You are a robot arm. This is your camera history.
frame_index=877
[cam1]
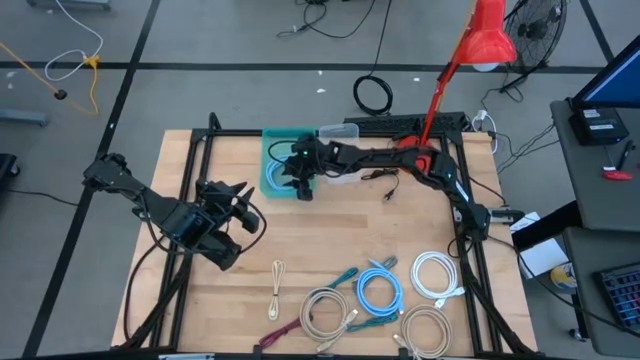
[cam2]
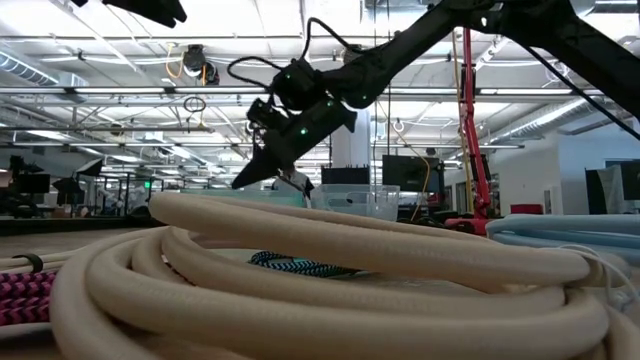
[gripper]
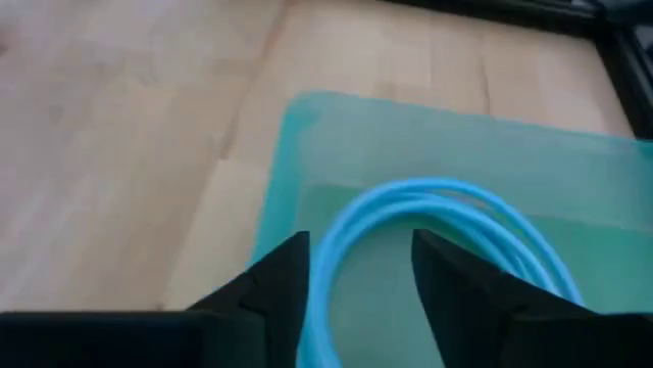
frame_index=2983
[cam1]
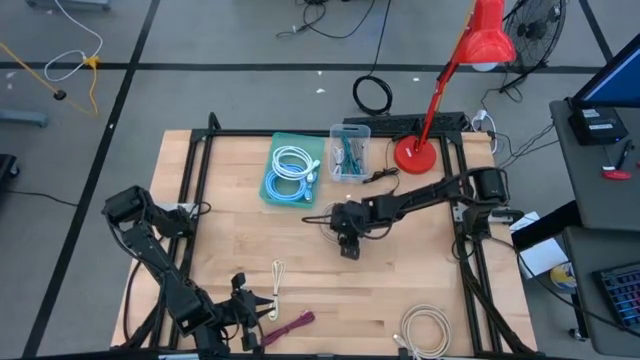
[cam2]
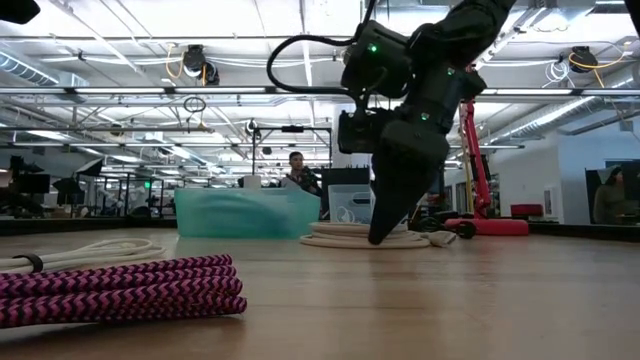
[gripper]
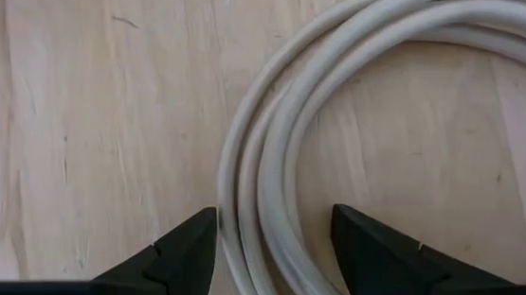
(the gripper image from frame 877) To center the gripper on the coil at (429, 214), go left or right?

Right

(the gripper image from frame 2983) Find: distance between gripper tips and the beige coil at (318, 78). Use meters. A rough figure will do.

0.05 m

